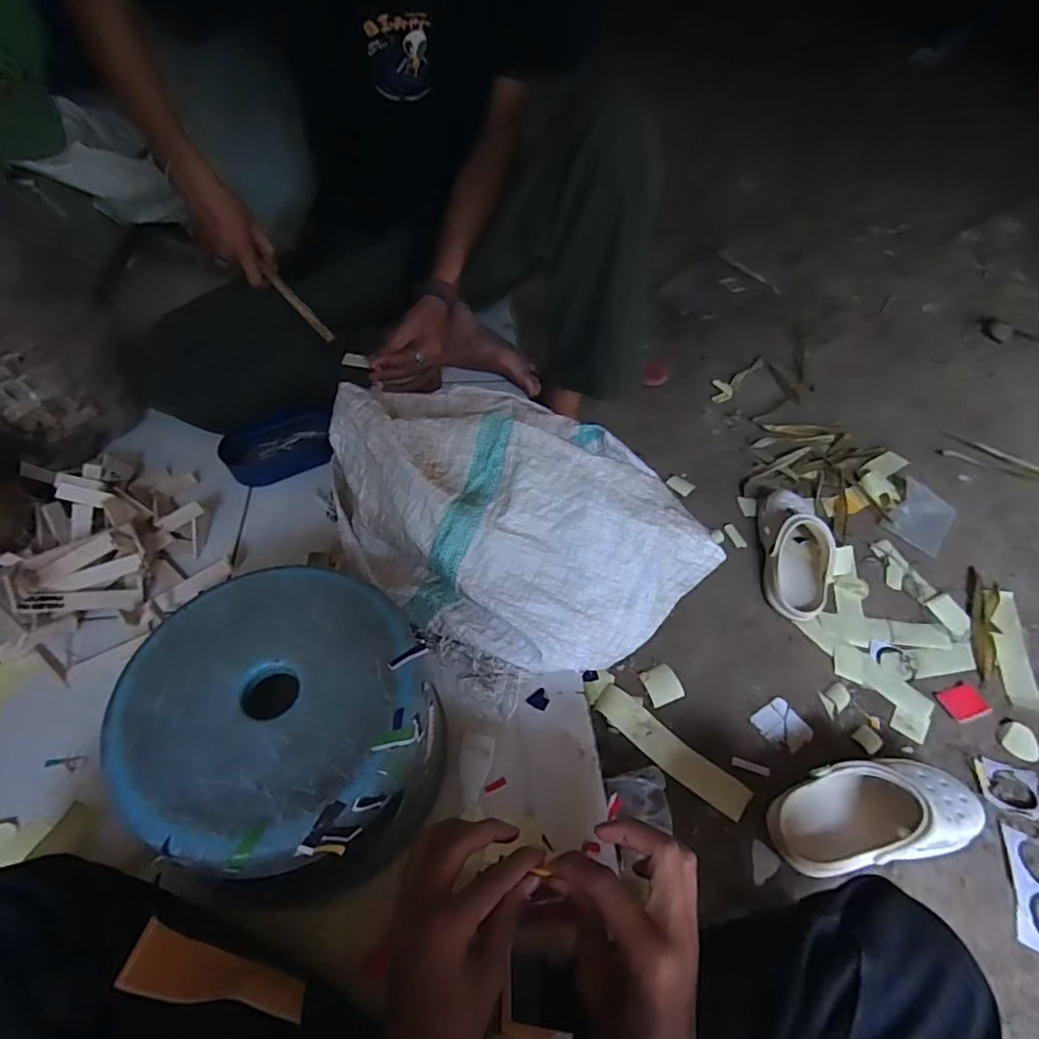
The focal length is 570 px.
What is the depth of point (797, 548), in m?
0.842
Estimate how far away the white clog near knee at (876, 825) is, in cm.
61.1
